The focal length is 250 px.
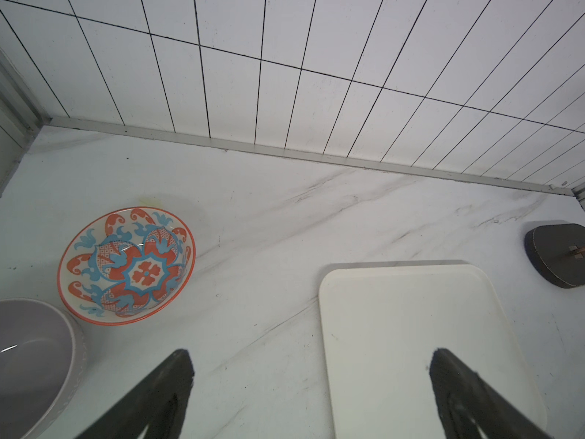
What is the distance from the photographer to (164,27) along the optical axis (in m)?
0.304

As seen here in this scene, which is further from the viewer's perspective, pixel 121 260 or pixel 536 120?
pixel 536 120

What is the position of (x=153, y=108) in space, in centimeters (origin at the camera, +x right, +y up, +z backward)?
(-21.3, 16.0, -39.4)

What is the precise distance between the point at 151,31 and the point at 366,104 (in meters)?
0.304

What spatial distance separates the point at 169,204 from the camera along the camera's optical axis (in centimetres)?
35.6

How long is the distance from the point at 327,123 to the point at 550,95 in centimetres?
36.8

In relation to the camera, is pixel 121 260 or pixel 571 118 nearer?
pixel 121 260

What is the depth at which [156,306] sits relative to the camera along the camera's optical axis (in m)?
0.255

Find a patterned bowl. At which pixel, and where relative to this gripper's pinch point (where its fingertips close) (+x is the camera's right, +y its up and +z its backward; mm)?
(127, 266), offset (-197, 0, -204)

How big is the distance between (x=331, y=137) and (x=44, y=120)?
0.439 metres

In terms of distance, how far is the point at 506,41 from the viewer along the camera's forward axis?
0.318 m

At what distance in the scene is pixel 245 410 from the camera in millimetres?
268

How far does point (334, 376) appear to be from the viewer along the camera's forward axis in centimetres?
29.5

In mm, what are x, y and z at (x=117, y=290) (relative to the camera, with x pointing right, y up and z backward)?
(-192, -73, -283)

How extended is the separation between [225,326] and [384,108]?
0.385 m

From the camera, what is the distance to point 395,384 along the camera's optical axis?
0.997ft

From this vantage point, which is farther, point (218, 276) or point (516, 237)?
point (516, 237)

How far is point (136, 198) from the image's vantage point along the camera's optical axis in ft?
1.140
